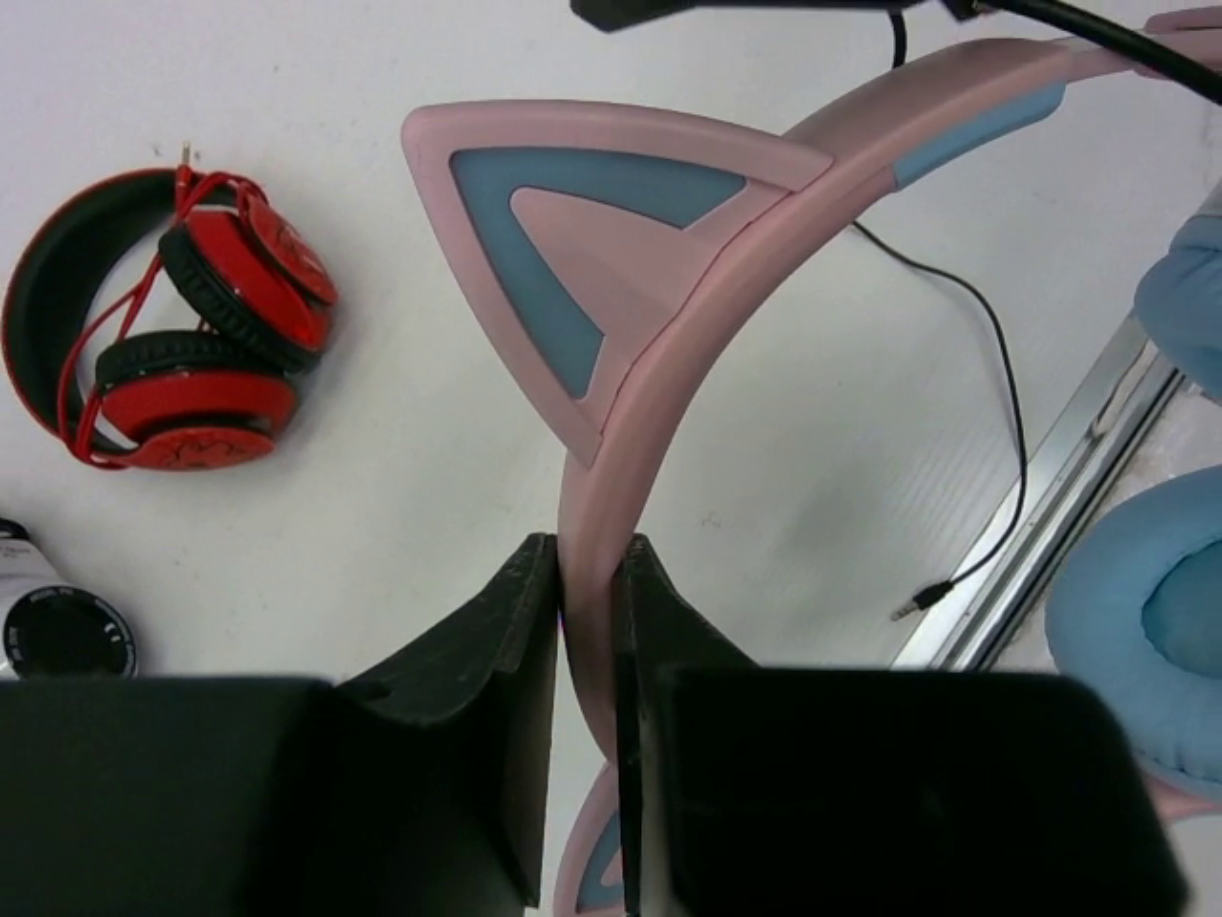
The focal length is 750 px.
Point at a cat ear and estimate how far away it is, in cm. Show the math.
Position in the image: (583, 214)
Endpoints: (452, 106), (689, 296)
Size in the image = √((689 − 452)² + (296 − 106)²) = 304 px
Physical size ≈ 4.1 cm
Depth = focal length × physical size / size in the image = 750 × 4.1 / 304 = 10.1 cm
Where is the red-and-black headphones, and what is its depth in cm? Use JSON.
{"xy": [201, 400], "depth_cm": 34.4}
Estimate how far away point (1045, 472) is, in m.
0.373
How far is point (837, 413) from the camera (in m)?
0.386
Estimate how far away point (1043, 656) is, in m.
0.363
